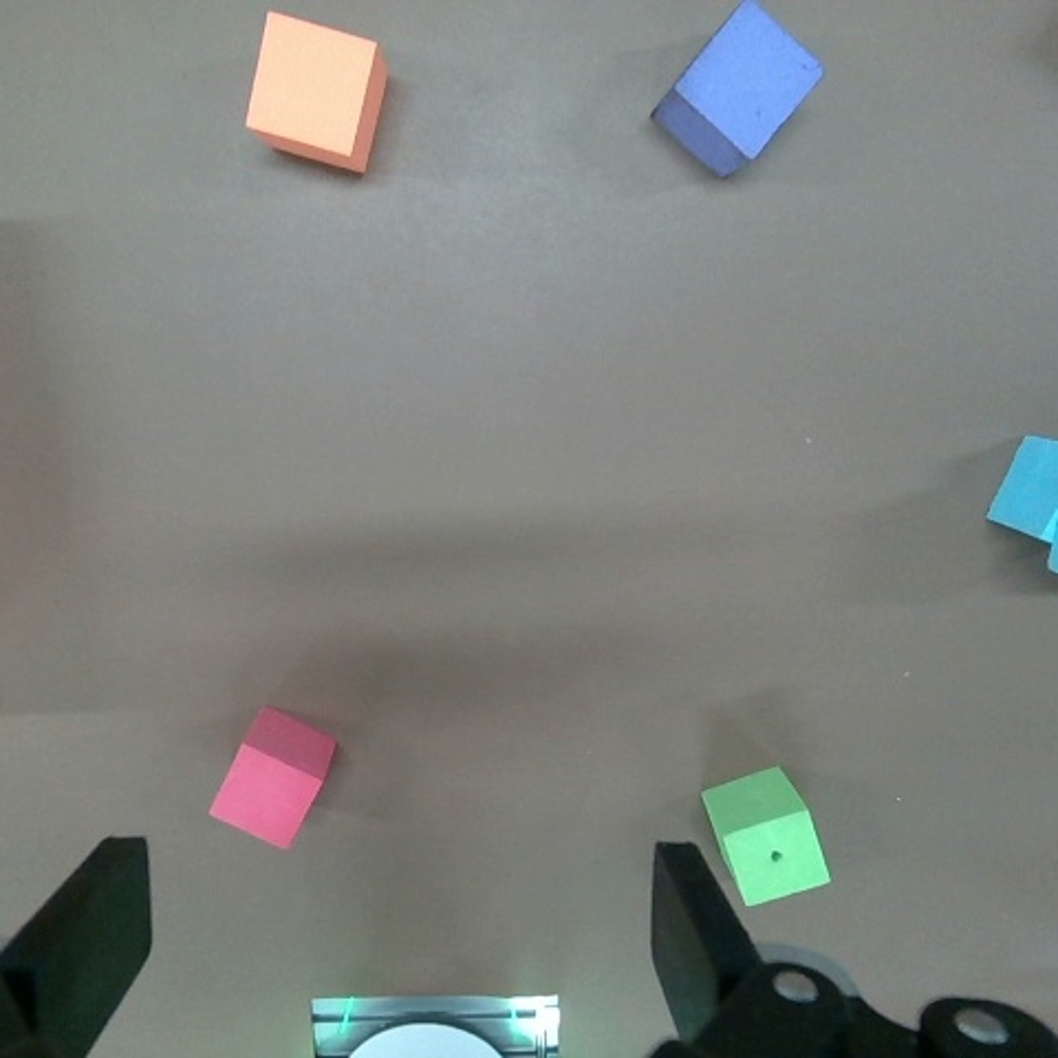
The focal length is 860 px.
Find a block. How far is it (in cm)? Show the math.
Location: (752, 71)
Edges: (696, 56), (779, 125)
Apparent size = sqrt((779 - 696)**2 + (125 - 56)**2) = 108 px
True size ~ 5.8 cm
Depth = focal length * true size / apparent size = 860 * 5.8 / 108 = 46.2 cm
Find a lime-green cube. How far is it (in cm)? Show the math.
Location: (757, 814)
Edges: (722, 851), (812, 821)
Apparent size = sqrt((812 - 722)**2 + (851 - 821)**2) = 95 px
True size ~ 6.3 cm
Depth = focal length * true size / apparent size = 860 * 6.3 / 95 = 57.0 cm
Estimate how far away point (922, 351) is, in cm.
54.7
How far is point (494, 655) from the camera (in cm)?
60.3
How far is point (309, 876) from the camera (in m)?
0.650
